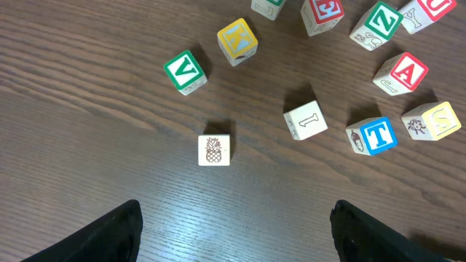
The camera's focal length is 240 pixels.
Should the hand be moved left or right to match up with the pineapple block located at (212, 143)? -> I'm going with left.
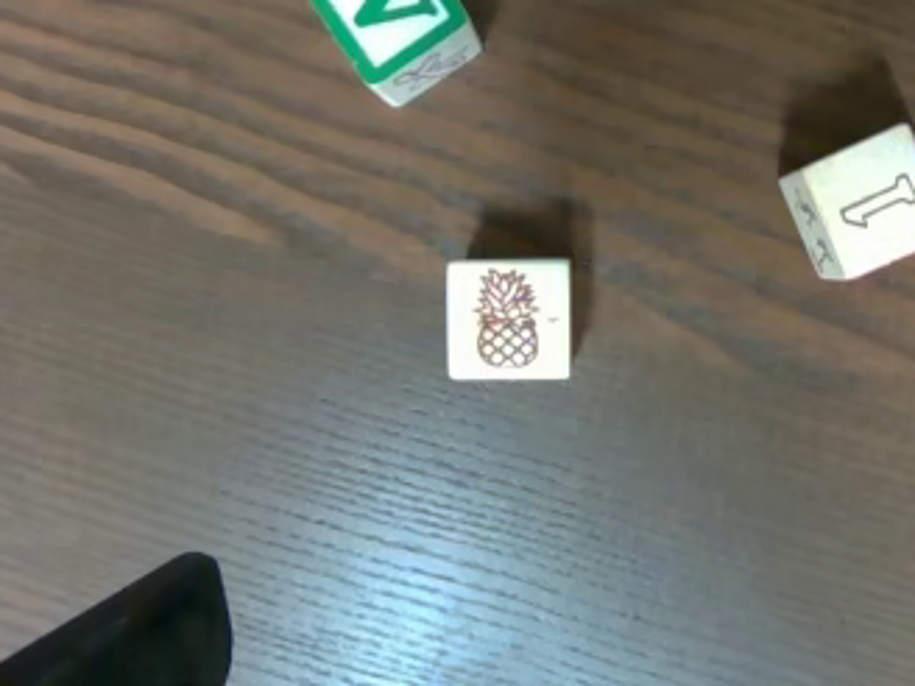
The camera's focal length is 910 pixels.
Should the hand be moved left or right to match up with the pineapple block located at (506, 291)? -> I'm going with left.
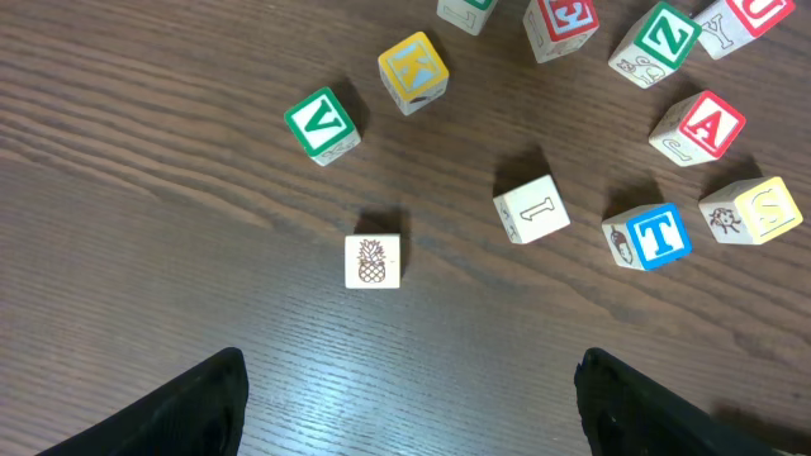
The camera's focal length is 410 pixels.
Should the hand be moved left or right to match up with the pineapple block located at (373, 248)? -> I'm going with left.
